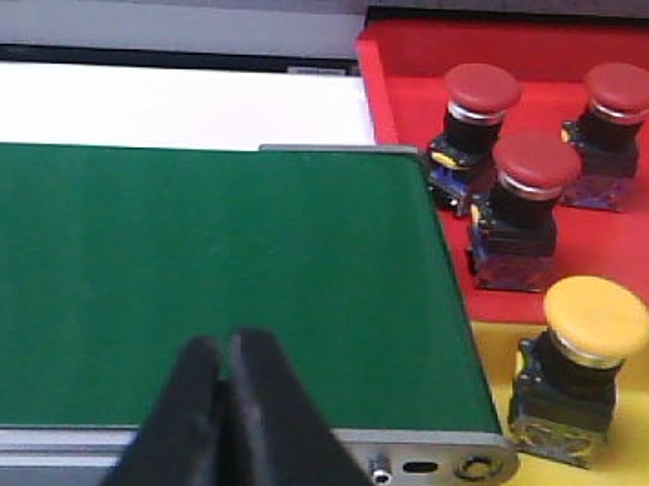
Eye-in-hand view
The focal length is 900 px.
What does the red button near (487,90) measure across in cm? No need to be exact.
The real width of the red button near (487,90) is roughly 3 cm.
